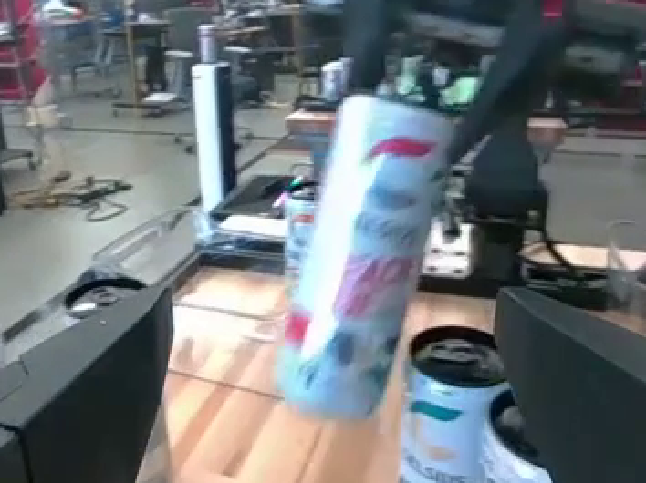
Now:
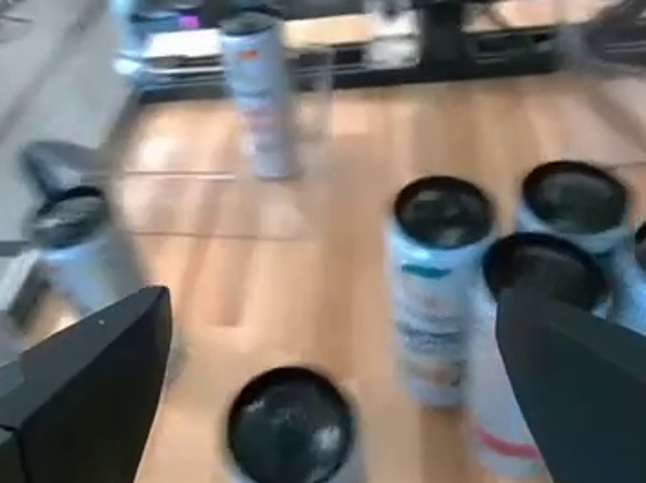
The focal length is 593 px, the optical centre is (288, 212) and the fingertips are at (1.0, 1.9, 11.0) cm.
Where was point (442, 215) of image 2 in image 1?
[459, 359]
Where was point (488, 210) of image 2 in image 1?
[506, 363]
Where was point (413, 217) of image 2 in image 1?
[428, 358]
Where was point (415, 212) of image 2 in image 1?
[431, 353]
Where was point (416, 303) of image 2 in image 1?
[422, 452]
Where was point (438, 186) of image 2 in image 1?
[462, 337]
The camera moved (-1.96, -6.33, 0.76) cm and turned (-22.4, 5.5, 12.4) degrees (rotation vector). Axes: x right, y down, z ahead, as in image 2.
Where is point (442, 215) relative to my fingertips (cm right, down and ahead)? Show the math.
Match in image 1: (459, 359)
Lens distortion: small
With the camera's turn undone = (459, 359) rotated by (22.4, -5.5, -12.4) degrees = (399, 92)
Disparity in y = 92 - 215 = -123 px
Pixels from centre = 92 - 212 = -120 px
Depth = (focal length * move down - pixels from centre * move ahead) / disparity = (593 * (-6.33) - (-120) * 0.76) / (-123) = (-3753.69 - (-91.2)) / (-123) = -3662.49 / (-123) = 29.8 cm
Right of the camera = (x - centre x) * depth / focal length = (442 - 288) * 29.8 / 593 = 7.7 cm
Down from the camera = (y - centre y) * depth / focal length = (215 - 212) * 29.8 / 593 = 0.2 cm
Offset = (right, down, depth) - fingertips = (7.7, 0.2, 29.8) - (1.0, 1.9, 11.0) = (6.7, -1.7, 18.8) cm
Between the fingers? no
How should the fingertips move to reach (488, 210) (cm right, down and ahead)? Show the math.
Match in image 1: (506, 363)
Lens distortion: small
With the camera's turn undone = (506, 363) rotated by (22.4, -5.5, -12.4) degrees = (443, 86)
Disparity in y = 86 - 210 = -124 px
Pixels from centre = 86 - 212 = -126 px
Depth = (focal length * move down - pixels from centre * move ahead) / disparity = (593 * (-6.33) - (-126) * 0.76) / (-124) = (-3753.69 - (-95.76)) / (-124) = -3657.93 / (-124) = 29.5 cm
Right of the camera = (x - centre x) * depth / focal length = (488 - 288) * 29.5 / 593 = 9.9 cm
Down from the camera = (y - centre y) * depth / focal length = (210 - 212) * 29.5 / 593 = -0.1 cm
Offset = (right, down, depth) - fingertips = (9.9, -0.1, 29.5) - (1.0, 1.9, 11.0) = (8.9, -2.0, 18.5) cm
Between the fingers? no
